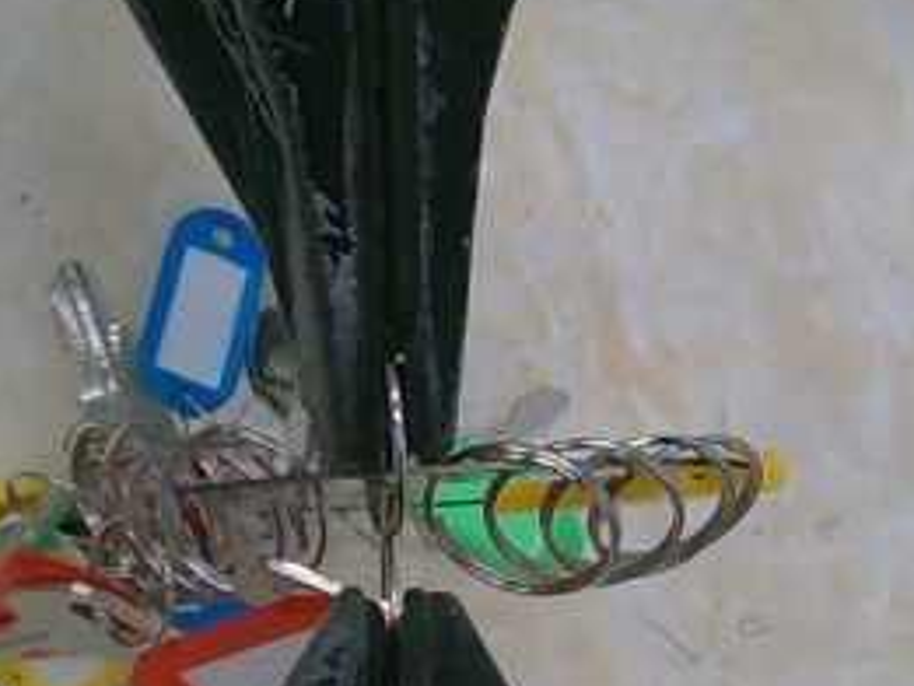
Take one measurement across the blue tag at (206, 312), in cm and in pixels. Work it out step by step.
Real span ≈ 2.2 cm
Edges: (150, 299), (252, 324)
Span in the image = √((252 − 150)² + (324 − 299)²) = 105 px
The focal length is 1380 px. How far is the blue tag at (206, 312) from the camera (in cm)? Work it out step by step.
Depth = focal length × real span ÷ span in the image = 1380 × 2.2 ÷ 105 = 28.9 cm
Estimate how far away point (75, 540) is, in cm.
20.1
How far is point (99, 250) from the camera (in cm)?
28.8
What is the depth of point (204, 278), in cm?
29.1
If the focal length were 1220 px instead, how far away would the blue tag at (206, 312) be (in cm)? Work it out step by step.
Depth = focal length × real span ÷ span in the image = 1220 × 2.2 ÷ 105 = 25.6 cm
